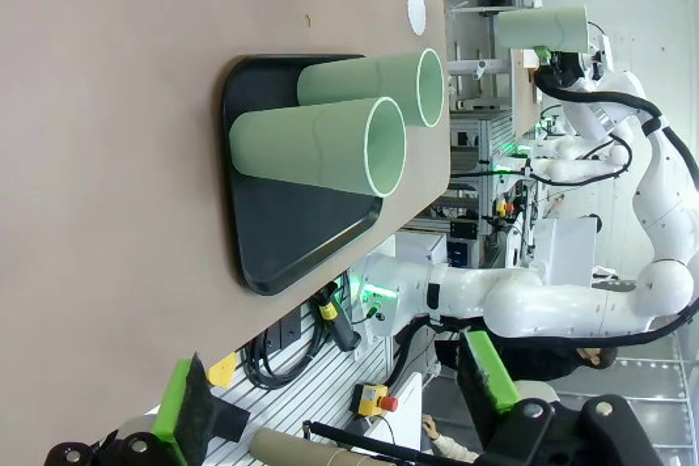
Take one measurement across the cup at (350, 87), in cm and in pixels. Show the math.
Actual size ≈ 17.1 cm
Opposite edges: (297, 87), (444, 87)
Size in pixels = 444 - 297 = 147 px
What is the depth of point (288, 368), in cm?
82.8
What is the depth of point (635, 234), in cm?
462.2
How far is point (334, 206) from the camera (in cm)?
64.1
